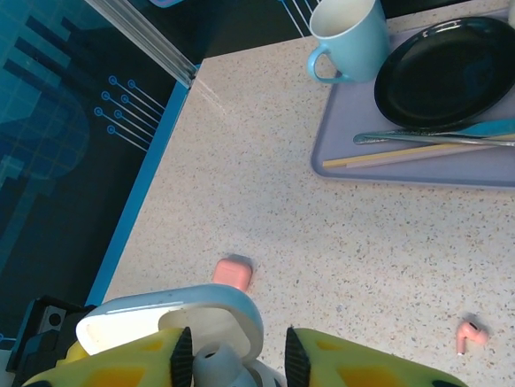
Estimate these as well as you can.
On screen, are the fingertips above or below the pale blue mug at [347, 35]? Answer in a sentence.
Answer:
The fingertips appear below the pale blue mug at [347, 35] in the image.
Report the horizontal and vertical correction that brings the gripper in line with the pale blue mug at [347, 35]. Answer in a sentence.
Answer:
Jog 0.130 m right and 0.083 m up.
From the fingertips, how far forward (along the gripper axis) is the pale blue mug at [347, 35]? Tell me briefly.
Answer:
0.385 m forward.
